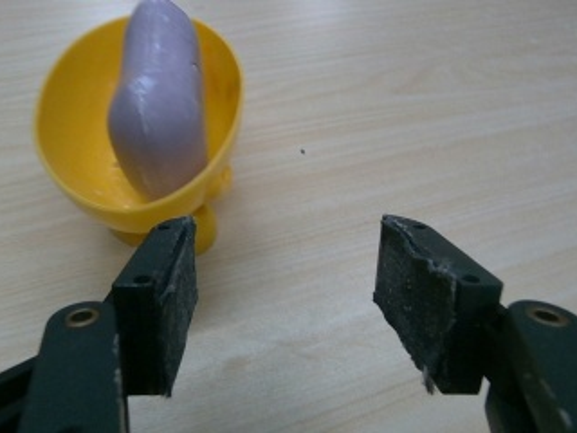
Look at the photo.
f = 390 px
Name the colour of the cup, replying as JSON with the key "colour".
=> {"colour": "yellow"}
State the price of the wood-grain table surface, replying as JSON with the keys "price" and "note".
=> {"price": null, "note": "The price can't be told from the photo."}
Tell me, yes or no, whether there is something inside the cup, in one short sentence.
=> Yes, there is a smooth purple object in the cup.
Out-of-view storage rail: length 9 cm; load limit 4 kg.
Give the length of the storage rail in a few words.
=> 9 cm
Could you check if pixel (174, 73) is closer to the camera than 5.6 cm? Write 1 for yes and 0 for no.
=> 0
